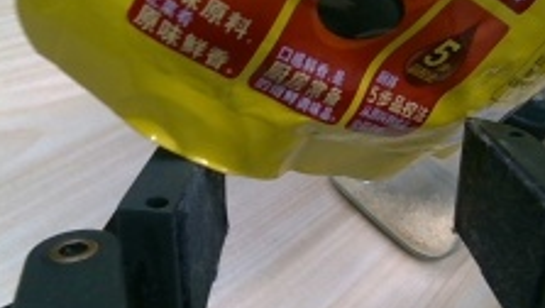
[request] The point at (120, 28) to the point at (516, 240), how far in centimetres? Round it.
[reply] About 8 cm
[request] Need depth of the pouch at (343, 3) from the camera. Measure in centimetres. Round it.
[reply] About 9 cm
[request] Could you estimate how far the point at (255, 187) is from the camera in centimetres? Round it.
[reply] About 23 cm
[request] Give me the range from the camera to the point at (277, 91). Measure in centimetres. Round it.
[reply] About 10 cm
